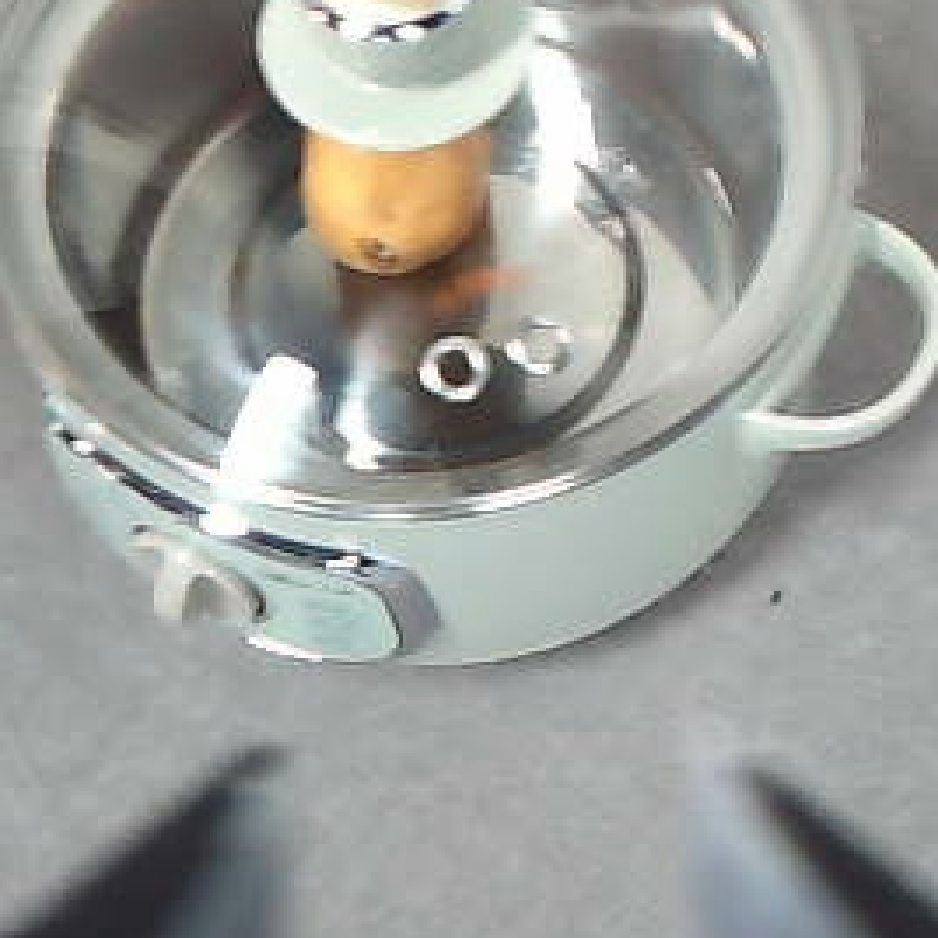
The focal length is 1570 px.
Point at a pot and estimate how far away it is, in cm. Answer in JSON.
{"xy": [491, 565], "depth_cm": 40.8}
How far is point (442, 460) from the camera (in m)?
0.501
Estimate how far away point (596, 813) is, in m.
0.485
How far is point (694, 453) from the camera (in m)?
0.404
